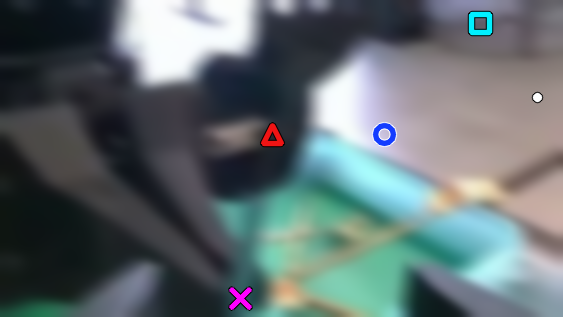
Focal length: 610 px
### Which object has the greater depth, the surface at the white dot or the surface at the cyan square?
The surface at the cyan square, it's more distant.

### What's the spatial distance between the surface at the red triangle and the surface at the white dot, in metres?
It comes to 2.87 metres.

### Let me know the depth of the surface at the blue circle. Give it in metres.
About 2.73 metres from the camera.

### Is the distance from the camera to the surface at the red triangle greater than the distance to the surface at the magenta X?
yes

